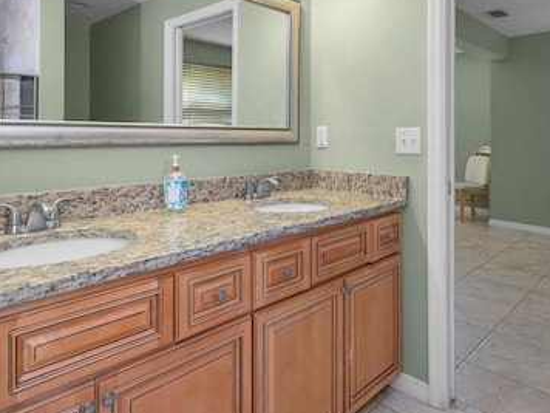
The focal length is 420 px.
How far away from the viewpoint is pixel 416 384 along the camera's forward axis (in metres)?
2.02

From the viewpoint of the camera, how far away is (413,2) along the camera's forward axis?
1812mm

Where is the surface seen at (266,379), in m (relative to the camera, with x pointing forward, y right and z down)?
(1.36, -0.03, 0.52)

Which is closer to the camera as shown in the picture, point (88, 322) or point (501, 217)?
point (88, 322)

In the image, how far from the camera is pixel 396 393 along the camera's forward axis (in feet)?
6.75

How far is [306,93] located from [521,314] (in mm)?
2079

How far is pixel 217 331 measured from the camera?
3.93 feet

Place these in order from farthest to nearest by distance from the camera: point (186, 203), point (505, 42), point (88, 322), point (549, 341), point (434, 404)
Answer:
point (505, 42) → point (549, 341) → point (434, 404) → point (186, 203) → point (88, 322)

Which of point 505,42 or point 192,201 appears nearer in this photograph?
point 192,201

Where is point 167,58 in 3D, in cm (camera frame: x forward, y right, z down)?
(168, -44, -62)

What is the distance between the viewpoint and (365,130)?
207 centimetres

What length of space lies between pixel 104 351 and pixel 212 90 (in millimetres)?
1208

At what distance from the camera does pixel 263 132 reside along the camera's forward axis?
2.03 m

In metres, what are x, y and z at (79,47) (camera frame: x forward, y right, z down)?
(1.42, -0.69, -0.56)

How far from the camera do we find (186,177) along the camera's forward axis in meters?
1.75

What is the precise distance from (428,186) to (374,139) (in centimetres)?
35

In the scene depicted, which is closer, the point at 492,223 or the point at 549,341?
the point at 549,341

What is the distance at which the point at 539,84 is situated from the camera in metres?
4.93

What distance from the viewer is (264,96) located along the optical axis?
205cm

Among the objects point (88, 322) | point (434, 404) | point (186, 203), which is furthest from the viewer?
point (434, 404)

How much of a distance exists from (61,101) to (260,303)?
0.93m

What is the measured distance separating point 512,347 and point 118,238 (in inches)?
89.2

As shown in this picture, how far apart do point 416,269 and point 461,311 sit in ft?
4.16
